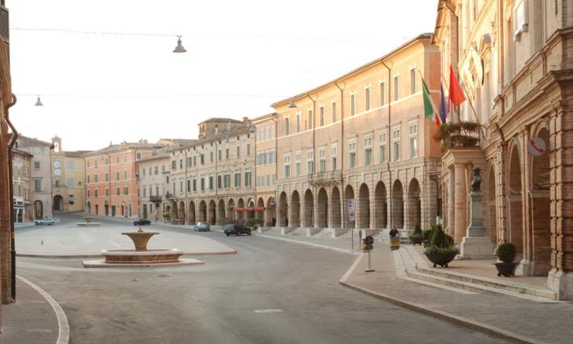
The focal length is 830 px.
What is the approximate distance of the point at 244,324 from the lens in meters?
17.0

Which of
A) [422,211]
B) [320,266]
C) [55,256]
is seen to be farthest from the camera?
[422,211]

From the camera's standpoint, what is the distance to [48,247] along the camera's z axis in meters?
52.3

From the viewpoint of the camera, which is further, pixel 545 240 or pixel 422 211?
pixel 422 211

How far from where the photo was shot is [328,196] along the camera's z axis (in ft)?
260

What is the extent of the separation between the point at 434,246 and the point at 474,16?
12.8m

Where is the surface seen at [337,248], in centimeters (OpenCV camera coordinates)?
(334, 499, 5441)

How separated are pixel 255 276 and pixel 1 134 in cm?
1444

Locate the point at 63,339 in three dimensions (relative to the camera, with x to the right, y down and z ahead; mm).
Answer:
(-3789, 2845, 14083)

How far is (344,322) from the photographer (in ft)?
56.1

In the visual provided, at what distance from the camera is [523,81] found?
23605 millimetres

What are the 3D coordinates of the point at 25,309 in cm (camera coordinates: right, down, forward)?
(-572, 302, 1821)

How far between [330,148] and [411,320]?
62.8 m

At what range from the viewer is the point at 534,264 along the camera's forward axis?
23.1 m

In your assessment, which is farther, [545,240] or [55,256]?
[55,256]

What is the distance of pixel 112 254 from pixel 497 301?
22237mm

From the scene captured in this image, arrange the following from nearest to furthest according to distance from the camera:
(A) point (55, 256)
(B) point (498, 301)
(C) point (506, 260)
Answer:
(B) point (498, 301)
(C) point (506, 260)
(A) point (55, 256)

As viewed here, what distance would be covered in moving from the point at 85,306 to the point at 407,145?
45.8 m

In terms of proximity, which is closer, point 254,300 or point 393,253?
point 254,300

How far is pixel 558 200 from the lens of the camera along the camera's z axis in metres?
19.1

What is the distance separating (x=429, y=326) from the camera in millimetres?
16388

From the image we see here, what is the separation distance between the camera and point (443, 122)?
3664 cm

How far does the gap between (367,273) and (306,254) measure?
56.8 feet
